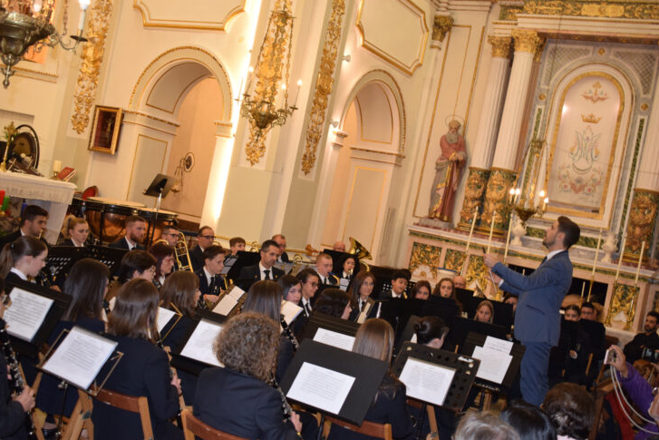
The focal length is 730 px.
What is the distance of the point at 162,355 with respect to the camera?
3766 mm

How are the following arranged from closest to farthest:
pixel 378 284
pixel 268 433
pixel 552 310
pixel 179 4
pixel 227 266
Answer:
1. pixel 268 433
2. pixel 552 310
3. pixel 227 266
4. pixel 378 284
5. pixel 179 4

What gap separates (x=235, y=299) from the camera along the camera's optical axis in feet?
19.2

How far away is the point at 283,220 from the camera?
11447 mm

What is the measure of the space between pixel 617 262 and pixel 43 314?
1042 centimetres

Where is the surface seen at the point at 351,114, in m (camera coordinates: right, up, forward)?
(0.54, 2.63, 18.11)

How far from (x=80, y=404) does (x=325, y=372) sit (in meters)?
1.39

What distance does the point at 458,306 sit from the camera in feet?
27.8

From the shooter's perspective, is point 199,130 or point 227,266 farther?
point 199,130

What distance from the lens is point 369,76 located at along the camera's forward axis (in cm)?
1296

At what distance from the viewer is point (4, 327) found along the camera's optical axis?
3.62 metres

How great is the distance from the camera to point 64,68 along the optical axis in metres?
13.4

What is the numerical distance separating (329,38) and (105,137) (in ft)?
15.0

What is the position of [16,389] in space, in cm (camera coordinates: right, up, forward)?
(-149, -81, 345)

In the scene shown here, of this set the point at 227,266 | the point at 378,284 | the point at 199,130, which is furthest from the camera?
the point at 199,130

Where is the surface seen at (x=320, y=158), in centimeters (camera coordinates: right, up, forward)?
(-15, 102, 1205)

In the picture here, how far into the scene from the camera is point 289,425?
3583 millimetres

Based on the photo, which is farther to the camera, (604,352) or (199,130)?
(199,130)

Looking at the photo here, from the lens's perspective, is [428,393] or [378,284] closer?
[428,393]

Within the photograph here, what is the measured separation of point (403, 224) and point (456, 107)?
2.56 meters

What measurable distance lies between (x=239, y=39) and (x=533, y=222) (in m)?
6.26

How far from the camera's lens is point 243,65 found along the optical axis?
11.6 metres

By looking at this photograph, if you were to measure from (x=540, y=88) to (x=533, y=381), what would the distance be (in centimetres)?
906
